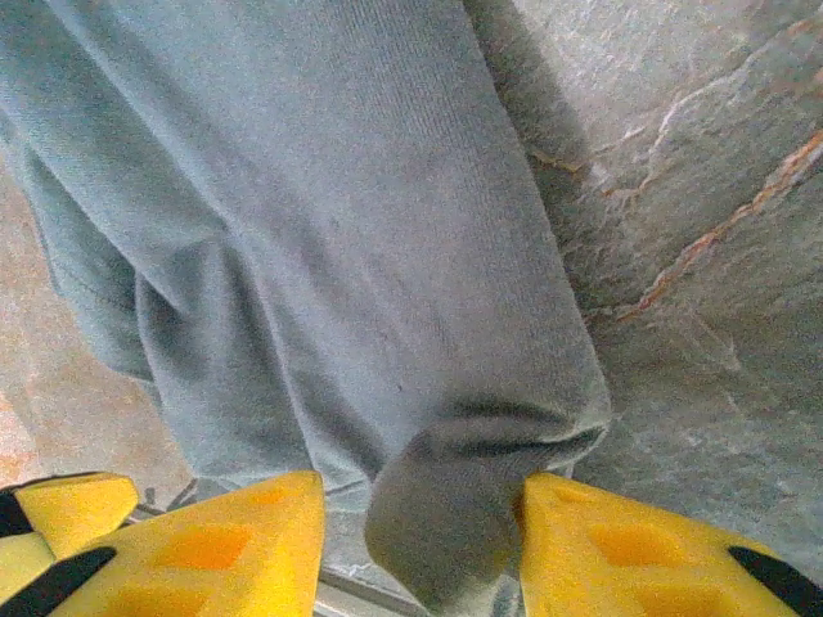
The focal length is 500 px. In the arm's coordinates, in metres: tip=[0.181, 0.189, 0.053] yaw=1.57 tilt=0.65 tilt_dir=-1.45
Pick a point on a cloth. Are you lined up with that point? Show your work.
Cloth: at (292, 221)
Spot straight below the gripper: (428, 482)
Gap right in the image ~ -0.056 m
Gap up in the image ~ 0.034 m
Image right, in the arm's axes = (cos(yaw), sin(yaw)) = (cos(1.57), sin(1.57)) = (0.001, 1.000)
Image up, in the arm's axes = (-sin(yaw), cos(yaw)) = (-1.000, 0.001)
Move = gap right * image right + gap up * image up = -0.056 * (0.001, 1.000) + 0.034 * (-1.000, 0.001) = (-0.034, -0.056) m
New position = tip + move = (0.181, 0.189) + (-0.034, -0.056) = (0.147, 0.133) m
Distance to move = sqrt((-0.034)**2 + (-0.056)**2) = 0.066 m
Lined up (within 0.02 m)? 0.066 >= 0.02, so no
